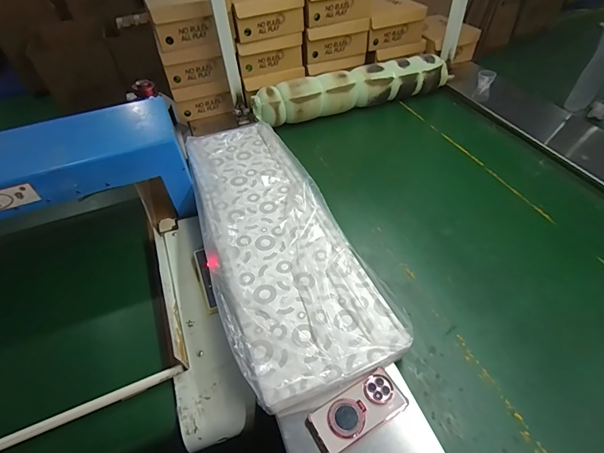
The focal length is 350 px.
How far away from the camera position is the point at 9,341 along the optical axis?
0.833m

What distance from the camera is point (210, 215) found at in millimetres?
900

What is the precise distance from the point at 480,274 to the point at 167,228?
2.775 feet

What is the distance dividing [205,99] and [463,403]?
4.001 feet

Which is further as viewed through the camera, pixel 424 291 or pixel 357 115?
pixel 357 115

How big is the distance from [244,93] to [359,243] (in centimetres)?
74.6

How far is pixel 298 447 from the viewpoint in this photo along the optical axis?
560 mm

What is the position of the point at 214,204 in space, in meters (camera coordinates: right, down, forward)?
(-0.231, -0.058, 0.933)

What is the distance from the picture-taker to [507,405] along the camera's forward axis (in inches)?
23.96

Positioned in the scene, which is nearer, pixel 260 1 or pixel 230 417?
pixel 230 417

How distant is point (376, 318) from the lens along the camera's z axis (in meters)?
0.677

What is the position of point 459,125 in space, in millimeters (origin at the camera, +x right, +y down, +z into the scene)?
(589, -375, 1295)

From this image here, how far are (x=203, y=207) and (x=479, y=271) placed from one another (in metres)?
0.712

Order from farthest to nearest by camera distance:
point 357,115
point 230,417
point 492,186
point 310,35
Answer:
point 357,115 > point 310,35 > point 492,186 > point 230,417

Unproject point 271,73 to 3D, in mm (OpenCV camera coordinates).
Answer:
(-110, -562, 1305)

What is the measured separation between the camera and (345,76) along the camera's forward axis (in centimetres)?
129.8

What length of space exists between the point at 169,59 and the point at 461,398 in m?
1.254

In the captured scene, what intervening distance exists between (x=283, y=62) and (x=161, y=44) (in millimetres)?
408

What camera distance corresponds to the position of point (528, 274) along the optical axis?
0.805 metres

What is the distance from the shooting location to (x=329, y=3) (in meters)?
1.210

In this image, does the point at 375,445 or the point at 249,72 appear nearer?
the point at 375,445

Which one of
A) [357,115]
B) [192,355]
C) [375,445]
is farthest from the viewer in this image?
[357,115]

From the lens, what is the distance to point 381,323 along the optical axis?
66.7 cm
